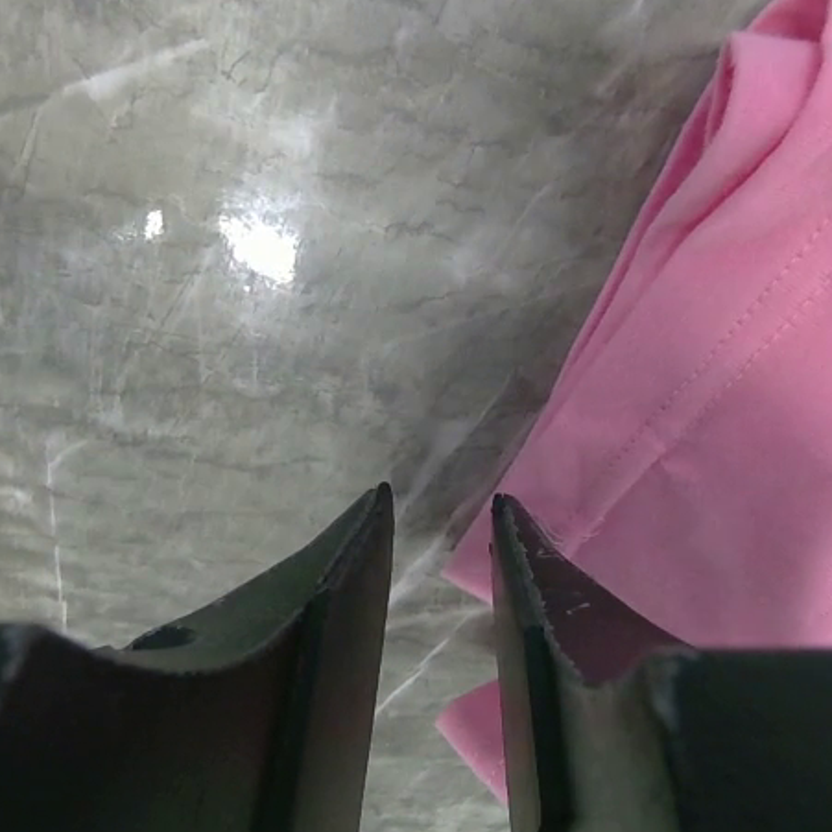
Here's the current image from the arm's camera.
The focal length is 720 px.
my fingertips and the pink cloth at (794, 445), less than 1.6 inches apart? -> no
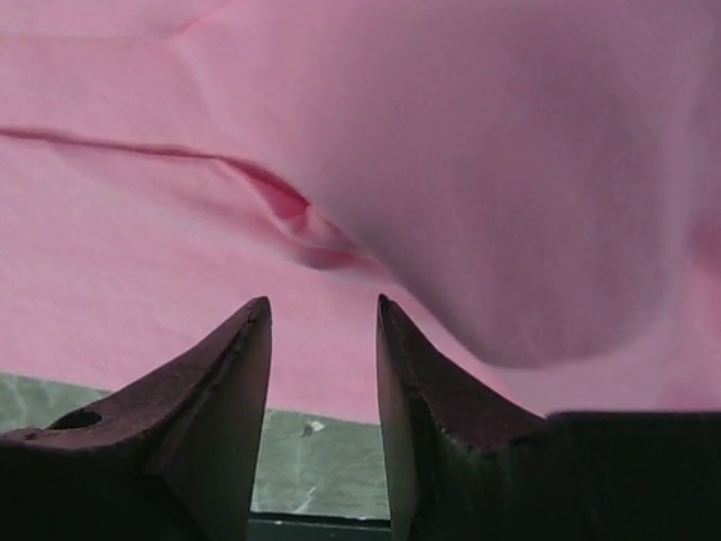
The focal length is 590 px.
my fingertips and the pink cloth at (147, 107), less than 6.1 inches apart? -> yes
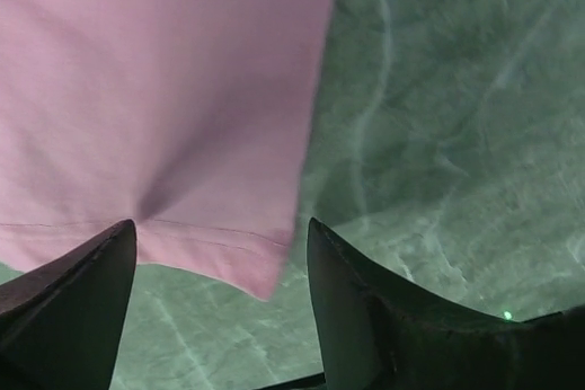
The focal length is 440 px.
my fingertips and the pink cloth at (82, 70), less than 1 inch apart? -> no
